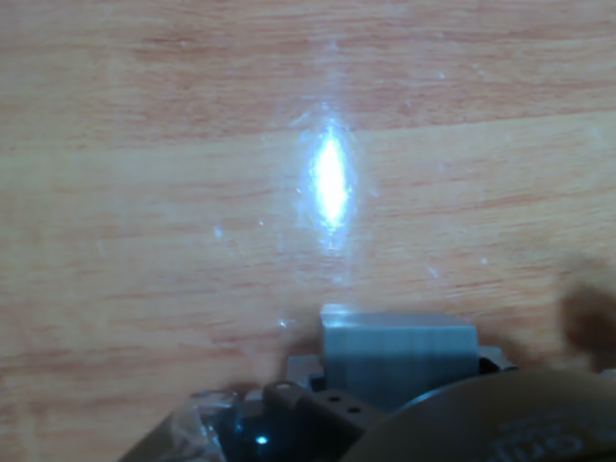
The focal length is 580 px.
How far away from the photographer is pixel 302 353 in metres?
0.235

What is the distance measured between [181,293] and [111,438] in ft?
0.214

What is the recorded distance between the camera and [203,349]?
23.6 cm

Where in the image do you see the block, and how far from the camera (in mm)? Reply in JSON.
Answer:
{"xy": [397, 352], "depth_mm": 181}

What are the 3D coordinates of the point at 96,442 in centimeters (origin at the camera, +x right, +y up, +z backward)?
(-8.6, -8.6, -23.5)

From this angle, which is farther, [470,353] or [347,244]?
[347,244]

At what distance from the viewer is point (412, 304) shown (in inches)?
9.27

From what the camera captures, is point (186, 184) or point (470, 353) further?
point (186, 184)

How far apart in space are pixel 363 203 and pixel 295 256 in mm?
35

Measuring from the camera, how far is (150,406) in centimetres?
23.5

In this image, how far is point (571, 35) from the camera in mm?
239

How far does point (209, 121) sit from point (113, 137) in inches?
1.61

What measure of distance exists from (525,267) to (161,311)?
14.8cm

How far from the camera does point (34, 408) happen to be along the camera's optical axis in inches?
9.28

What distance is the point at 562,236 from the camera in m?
0.236

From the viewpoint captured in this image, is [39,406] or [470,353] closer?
[470,353]

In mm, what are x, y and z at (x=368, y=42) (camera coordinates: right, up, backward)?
(25, 77, -241)

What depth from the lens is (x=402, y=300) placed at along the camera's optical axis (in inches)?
9.27
